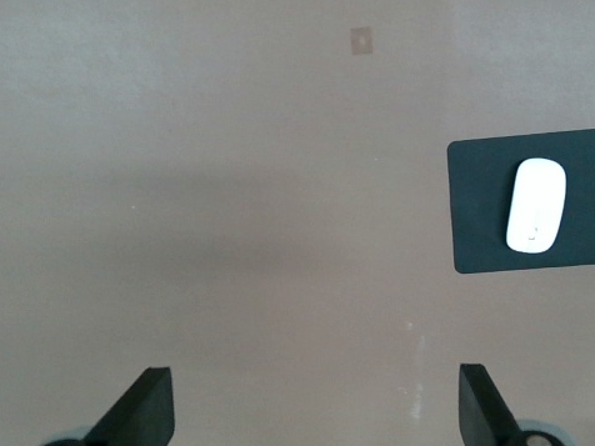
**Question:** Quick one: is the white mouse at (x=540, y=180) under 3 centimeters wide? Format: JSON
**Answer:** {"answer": false}

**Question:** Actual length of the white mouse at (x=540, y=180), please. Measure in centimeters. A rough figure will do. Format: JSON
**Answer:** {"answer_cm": 11}

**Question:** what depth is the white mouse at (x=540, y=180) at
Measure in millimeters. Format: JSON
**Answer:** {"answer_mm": 553}

